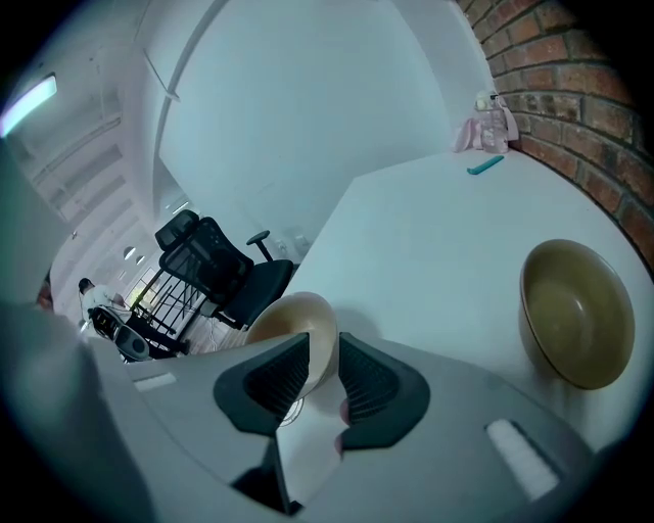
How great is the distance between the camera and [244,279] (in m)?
1.17

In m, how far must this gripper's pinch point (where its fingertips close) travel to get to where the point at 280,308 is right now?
0.07

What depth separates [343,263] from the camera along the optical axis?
0.824 feet

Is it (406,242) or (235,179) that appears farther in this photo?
(235,179)

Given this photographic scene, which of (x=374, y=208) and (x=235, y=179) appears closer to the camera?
(x=374, y=208)

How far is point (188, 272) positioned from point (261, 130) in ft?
3.41

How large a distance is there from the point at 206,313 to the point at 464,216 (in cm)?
101.0

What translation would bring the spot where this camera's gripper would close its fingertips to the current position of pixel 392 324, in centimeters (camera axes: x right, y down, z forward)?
(7.6, 1.6, 3.7)

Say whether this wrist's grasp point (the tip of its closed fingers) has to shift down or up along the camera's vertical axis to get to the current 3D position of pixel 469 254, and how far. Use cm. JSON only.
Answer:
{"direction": "up", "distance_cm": 5.6}

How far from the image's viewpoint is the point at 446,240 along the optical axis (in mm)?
179

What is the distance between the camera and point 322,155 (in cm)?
73.2

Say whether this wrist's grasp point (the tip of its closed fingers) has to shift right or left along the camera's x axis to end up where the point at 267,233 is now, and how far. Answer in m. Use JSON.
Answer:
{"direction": "left", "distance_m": 0.382}

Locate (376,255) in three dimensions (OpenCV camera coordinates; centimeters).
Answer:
(7.7, -0.2, 22.6)

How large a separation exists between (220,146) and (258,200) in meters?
0.52

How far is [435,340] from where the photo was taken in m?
0.11

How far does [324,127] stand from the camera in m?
0.61

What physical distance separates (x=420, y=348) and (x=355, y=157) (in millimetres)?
812

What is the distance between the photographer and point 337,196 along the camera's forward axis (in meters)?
0.89

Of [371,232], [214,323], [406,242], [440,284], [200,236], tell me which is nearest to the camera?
[440,284]

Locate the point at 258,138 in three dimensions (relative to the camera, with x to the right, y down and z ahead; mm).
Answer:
(-411, -724, 755)

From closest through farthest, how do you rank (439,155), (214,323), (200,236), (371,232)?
(371,232) < (439,155) < (200,236) < (214,323)

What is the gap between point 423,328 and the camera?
0.409 feet

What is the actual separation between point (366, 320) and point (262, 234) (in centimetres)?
98.3

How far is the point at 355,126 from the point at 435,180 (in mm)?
508

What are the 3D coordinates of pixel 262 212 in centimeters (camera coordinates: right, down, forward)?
(-53.8, -37.7, 122.5)

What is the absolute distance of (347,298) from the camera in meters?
0.20

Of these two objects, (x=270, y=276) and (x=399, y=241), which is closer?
(x=399, y=241)
